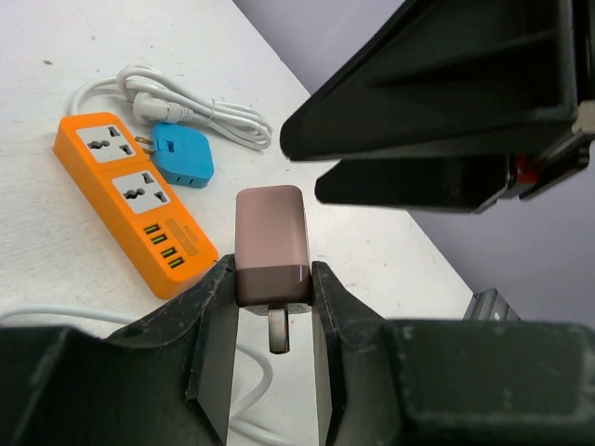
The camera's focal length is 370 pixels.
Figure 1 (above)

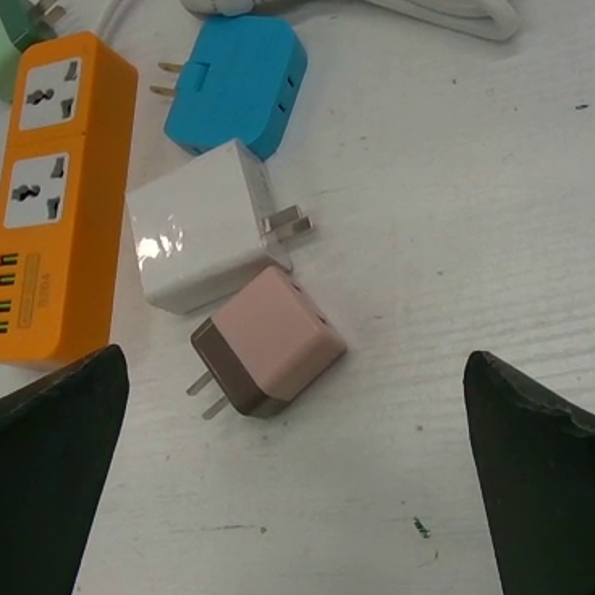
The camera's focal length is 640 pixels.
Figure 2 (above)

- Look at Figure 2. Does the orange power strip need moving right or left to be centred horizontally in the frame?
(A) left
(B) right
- (B) right
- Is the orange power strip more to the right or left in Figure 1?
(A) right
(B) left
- (B) left
